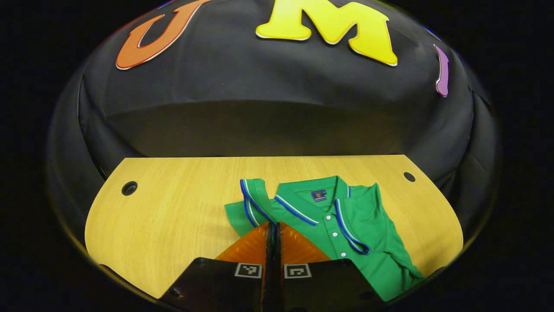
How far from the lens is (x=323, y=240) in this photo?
16.7 centimetres

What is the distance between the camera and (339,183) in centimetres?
26.0

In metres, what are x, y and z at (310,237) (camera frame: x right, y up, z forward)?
(0.055, -0.139, 0.174)

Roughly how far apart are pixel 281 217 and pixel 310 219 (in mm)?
48

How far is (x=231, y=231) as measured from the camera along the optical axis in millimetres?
186

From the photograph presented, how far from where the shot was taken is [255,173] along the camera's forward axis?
0.985 ft

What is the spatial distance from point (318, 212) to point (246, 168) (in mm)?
187

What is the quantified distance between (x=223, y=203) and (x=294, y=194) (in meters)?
0.133

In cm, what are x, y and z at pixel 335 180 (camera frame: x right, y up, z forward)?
(12.8, -5.6, 27.3)

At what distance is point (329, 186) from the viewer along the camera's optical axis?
0.262m

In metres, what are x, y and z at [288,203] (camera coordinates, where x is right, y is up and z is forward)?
(0.024, -0.093, 0.232)

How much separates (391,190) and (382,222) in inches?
4.90

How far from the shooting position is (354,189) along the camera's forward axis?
252 mm

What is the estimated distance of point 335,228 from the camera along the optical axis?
18.4cm

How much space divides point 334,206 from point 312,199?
1.81 inches

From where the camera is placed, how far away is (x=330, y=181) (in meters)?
0.272

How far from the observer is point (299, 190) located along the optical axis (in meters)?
0.258
